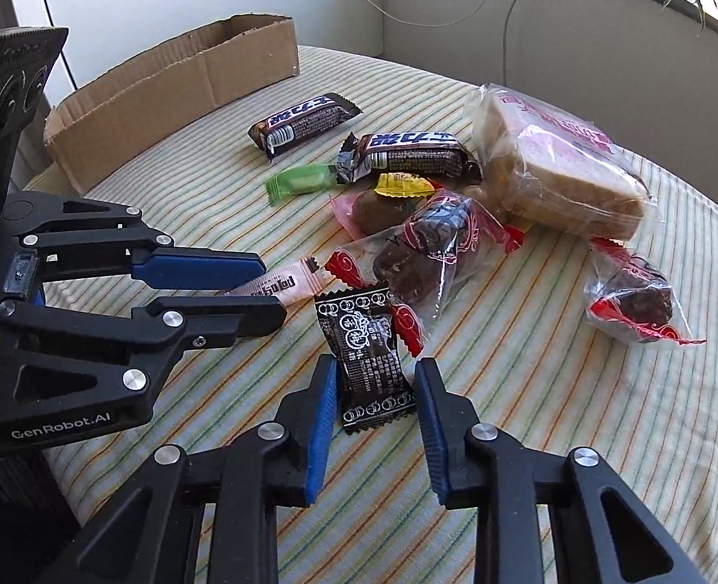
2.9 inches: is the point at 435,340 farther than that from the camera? Yes
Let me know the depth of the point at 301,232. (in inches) 6.8 inches
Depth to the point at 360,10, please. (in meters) 0.528 meters
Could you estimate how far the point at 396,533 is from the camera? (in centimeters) 9.4 centimeters
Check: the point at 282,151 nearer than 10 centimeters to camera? No
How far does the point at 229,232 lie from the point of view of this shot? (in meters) 0.175 meters
